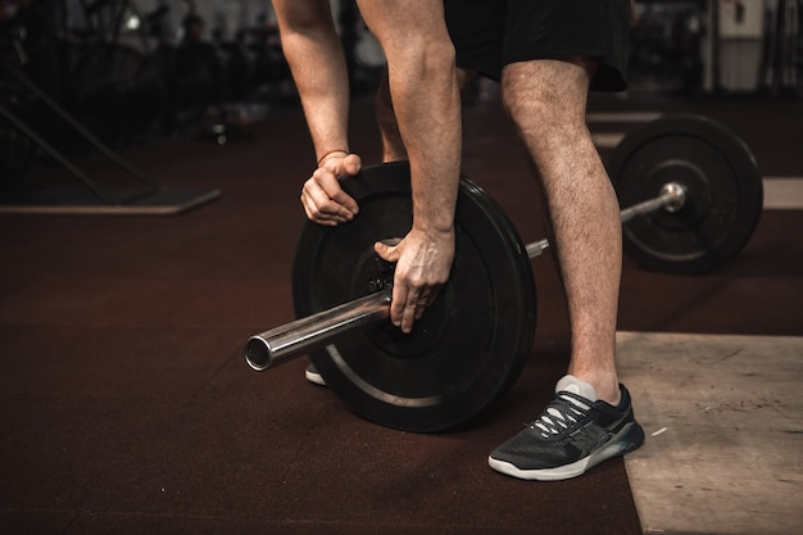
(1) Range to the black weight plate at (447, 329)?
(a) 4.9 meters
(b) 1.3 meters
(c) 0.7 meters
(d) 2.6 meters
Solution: d
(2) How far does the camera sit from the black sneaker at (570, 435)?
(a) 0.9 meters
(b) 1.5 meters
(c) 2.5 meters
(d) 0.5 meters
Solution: c
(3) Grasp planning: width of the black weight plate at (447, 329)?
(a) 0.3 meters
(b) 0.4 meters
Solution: b
